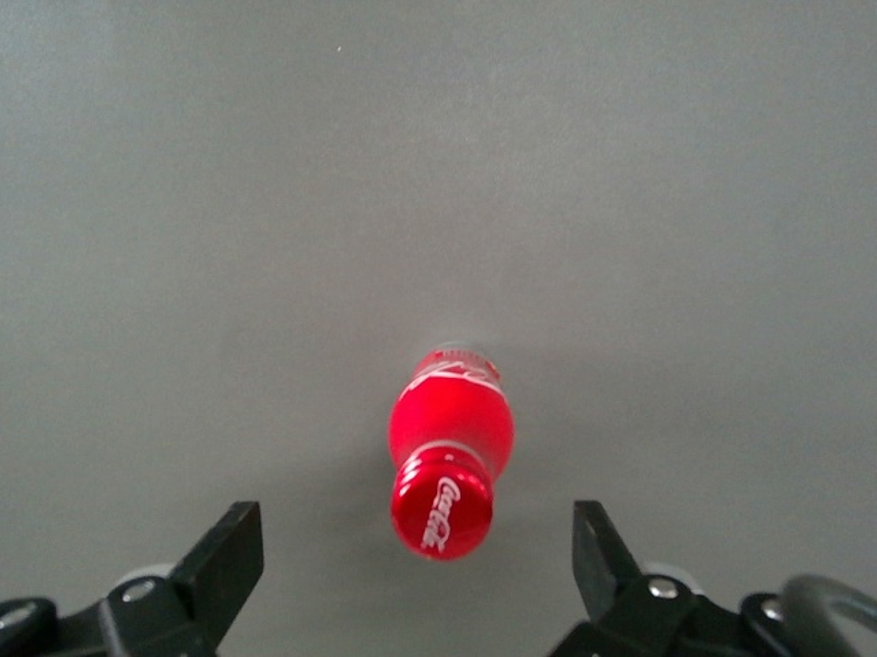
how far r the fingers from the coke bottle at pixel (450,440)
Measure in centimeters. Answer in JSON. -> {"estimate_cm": 2.7}
